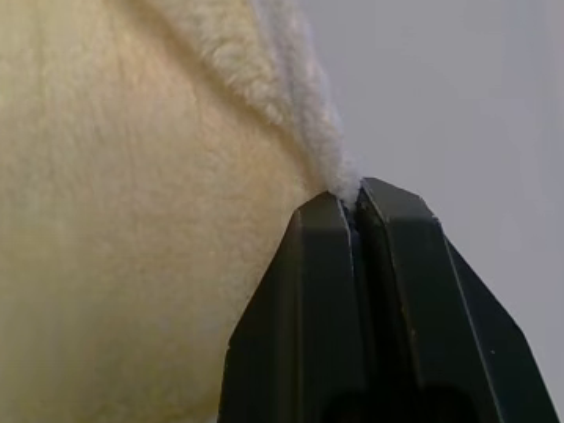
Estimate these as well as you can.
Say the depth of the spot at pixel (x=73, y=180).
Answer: 9 centimetres
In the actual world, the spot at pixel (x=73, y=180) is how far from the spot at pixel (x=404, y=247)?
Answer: 5 centimetres
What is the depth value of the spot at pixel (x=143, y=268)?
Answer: 9 centimetres
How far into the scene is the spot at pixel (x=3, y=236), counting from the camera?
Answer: 9 centimetres
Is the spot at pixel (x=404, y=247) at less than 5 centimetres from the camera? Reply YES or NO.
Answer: NO
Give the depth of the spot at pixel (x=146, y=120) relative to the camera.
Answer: 9 centimetres
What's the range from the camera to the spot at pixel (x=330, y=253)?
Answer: 7 centimetres
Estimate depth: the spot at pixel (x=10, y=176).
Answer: 9 centimetres
